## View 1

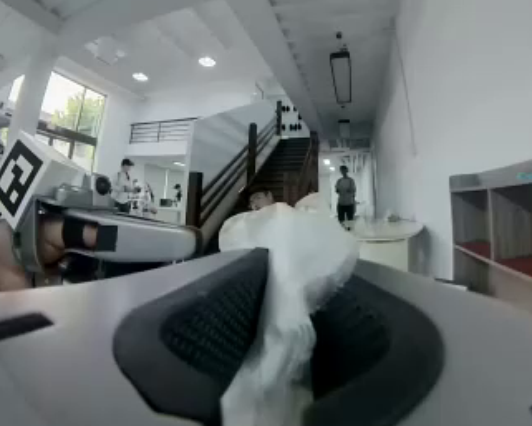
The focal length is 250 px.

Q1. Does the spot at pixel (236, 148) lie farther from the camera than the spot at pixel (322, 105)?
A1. Yes

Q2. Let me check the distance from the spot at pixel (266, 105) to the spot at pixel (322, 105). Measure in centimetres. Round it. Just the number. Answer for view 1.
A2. 238

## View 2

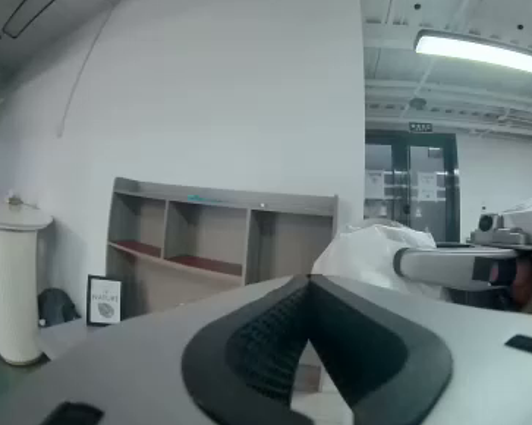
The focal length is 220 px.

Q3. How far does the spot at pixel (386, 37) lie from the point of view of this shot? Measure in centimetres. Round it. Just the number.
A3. 130

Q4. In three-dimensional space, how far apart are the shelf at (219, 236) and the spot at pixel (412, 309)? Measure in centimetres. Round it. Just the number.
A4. 83

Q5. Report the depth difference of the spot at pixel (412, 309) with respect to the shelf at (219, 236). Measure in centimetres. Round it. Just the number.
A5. -80

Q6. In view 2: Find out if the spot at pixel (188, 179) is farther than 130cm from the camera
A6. No

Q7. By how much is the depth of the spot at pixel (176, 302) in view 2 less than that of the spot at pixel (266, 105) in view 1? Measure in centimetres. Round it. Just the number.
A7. 484

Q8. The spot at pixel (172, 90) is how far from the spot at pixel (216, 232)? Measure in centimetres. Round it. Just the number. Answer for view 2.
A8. 72

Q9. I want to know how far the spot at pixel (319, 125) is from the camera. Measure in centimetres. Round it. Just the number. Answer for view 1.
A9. 443

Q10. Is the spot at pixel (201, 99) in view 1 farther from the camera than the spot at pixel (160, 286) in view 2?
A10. Yes

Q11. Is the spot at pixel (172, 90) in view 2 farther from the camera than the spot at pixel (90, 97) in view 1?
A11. No

